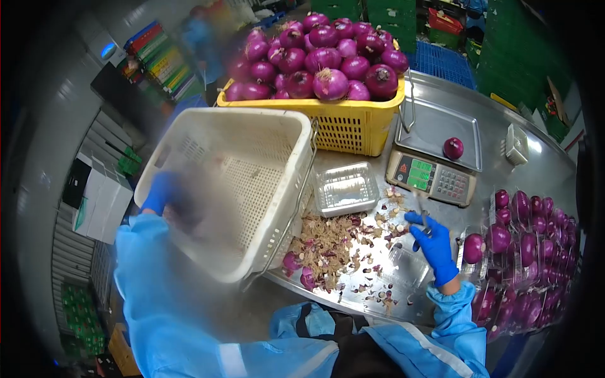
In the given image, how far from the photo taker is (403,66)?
14.59 inches

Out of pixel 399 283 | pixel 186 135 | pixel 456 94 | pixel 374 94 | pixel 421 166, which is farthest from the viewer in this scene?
pixel 456 94

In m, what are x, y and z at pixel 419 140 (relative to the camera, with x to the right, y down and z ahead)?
(0.412, -0.147, 0.540)

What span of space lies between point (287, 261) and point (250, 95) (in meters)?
0.523

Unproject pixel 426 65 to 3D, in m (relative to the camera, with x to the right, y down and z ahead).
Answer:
(1.482, -1.351, 1.509)

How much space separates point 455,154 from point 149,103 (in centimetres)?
343.3

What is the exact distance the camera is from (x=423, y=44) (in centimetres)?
164.5

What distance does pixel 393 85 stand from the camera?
390 millimetres

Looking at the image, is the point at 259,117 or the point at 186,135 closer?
the point at 259,117

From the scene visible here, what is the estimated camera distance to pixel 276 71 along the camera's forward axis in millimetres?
531

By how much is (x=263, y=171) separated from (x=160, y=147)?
43.8cm

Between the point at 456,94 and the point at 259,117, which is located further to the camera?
the point at 456,94

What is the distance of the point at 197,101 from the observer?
5.358 feet

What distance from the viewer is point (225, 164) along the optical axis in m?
0.827

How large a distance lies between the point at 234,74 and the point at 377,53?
462 millimetres

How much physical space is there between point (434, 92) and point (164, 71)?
3.127m

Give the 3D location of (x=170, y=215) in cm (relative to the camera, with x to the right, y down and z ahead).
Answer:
(-37.3, 9.1, 48.6)

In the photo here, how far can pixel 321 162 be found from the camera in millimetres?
729

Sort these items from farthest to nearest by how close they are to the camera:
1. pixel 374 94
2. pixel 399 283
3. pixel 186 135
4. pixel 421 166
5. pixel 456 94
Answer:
pixel 456 94, pixel 186 135, pixel 421 166, pixel 399 283, pixel 374 94

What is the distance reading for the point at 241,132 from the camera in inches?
25.67

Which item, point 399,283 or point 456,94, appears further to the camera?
point 456,94

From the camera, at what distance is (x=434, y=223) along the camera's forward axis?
11.88 inches

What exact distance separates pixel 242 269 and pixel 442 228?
1.310 ft
